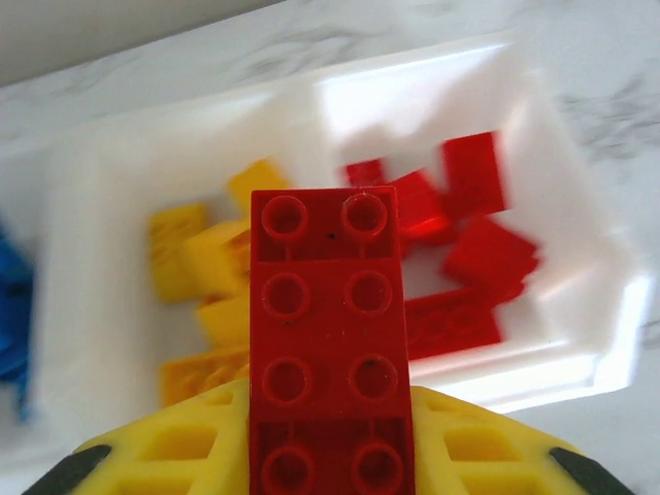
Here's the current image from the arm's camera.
width (the small red lego at (491, 258)) (centimeters) = 3.9
the small red lego at (491, 258) depth value (centimeters) = 21.3
